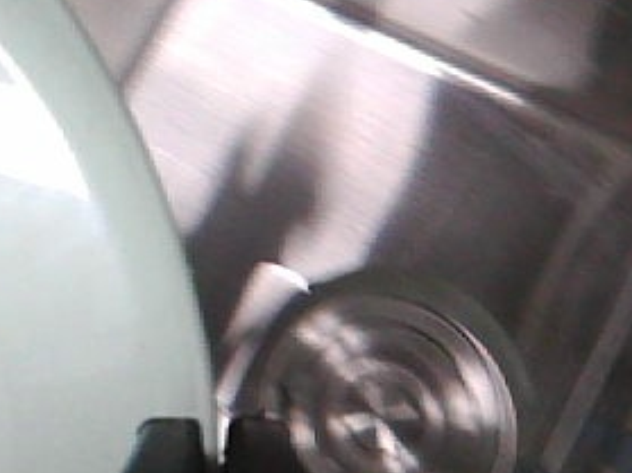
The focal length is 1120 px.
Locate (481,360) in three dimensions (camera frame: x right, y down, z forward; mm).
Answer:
(74, 56, 516)

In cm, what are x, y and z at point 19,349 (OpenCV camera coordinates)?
(-4.1, 1.6, 15.2)

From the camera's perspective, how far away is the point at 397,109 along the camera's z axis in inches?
21.49

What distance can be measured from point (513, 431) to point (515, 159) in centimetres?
12.2

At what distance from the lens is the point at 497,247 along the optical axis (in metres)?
0.522

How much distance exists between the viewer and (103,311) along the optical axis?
0.148m

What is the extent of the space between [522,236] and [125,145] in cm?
40.2

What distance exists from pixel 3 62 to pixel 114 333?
41 millimetres

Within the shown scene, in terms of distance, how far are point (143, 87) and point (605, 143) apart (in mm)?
229

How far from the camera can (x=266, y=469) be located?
0.103m

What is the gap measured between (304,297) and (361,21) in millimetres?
136

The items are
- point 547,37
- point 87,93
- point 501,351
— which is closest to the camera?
point 87,93

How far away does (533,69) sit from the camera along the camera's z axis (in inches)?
19.15

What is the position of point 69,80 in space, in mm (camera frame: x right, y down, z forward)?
(-32, -21, 144)

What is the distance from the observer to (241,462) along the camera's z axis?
0.104 metres

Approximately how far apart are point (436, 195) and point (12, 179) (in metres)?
0.394

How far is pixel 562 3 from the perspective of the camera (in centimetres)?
41.8

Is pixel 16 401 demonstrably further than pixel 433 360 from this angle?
No

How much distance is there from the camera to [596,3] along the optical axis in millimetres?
403

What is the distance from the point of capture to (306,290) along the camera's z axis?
0.544 metres

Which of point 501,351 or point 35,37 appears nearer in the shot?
point 35,37

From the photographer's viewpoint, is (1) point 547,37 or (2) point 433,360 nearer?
(1) point 547,37

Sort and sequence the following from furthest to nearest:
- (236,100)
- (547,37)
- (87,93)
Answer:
1. (236,100)
2. (547,37)
3. (87,93)
